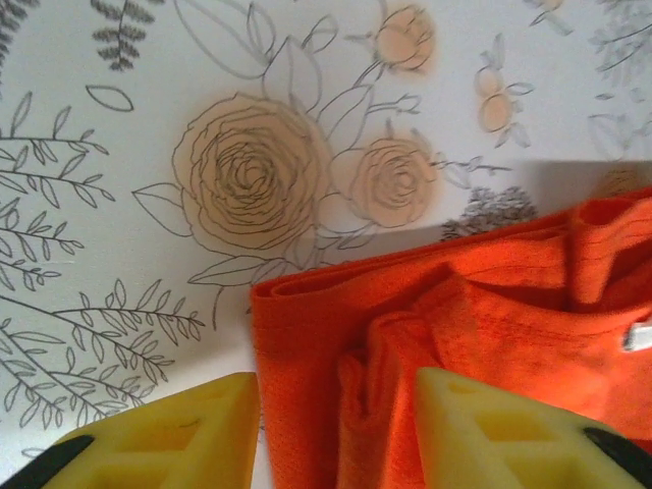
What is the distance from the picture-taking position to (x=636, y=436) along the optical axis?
16.2cm

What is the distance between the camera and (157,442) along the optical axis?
7.3cm

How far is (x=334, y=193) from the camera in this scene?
110mm

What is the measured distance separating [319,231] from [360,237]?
1.3cm

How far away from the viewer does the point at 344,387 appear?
10.3cm

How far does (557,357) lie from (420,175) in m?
0.07

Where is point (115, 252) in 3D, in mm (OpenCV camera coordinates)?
(-50, 2, 92)

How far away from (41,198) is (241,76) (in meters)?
0.05

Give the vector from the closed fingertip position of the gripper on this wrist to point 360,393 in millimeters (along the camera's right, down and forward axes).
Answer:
(6, 4, 8)

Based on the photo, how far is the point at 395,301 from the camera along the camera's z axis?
113 mm

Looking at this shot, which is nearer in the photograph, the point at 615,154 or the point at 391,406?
the point at 391,406

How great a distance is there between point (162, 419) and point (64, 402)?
39 mm

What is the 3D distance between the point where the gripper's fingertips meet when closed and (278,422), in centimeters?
2.5

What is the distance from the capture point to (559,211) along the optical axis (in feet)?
0.47

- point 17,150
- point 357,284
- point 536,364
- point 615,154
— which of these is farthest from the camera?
point 615,154

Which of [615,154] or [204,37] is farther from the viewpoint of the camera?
[615,154]

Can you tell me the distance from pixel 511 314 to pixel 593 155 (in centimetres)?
7.4

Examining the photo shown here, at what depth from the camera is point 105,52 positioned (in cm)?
8.4

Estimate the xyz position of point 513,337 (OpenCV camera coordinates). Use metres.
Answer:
(0.058, 0.029, 0.124)

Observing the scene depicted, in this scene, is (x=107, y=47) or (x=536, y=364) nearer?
(x=107, y=47)

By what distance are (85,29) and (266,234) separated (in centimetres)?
5.9

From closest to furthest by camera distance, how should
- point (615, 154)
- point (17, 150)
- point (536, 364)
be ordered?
point (17, 150)
point (536, 364)
point (615, 154)

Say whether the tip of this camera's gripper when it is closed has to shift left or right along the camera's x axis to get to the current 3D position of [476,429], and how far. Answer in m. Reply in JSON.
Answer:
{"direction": "right", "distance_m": 0.022}

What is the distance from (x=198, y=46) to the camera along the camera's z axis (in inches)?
3.58

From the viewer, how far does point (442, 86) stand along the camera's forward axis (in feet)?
0.39

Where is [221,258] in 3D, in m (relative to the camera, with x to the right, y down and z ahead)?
(-0.028, 0.003, 0.102)

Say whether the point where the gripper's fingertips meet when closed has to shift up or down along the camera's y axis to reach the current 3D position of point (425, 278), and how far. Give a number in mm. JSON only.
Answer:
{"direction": "up", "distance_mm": 25}
